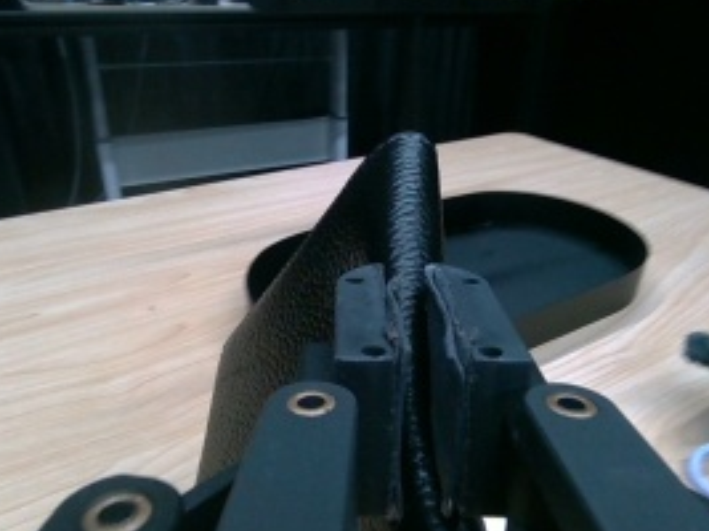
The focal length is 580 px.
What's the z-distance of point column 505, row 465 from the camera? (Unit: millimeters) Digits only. 79
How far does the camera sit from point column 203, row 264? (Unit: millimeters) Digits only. 425
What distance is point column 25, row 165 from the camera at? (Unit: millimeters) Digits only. 1535
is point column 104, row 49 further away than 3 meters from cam no
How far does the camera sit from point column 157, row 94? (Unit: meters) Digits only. 1.861
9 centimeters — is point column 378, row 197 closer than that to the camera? no
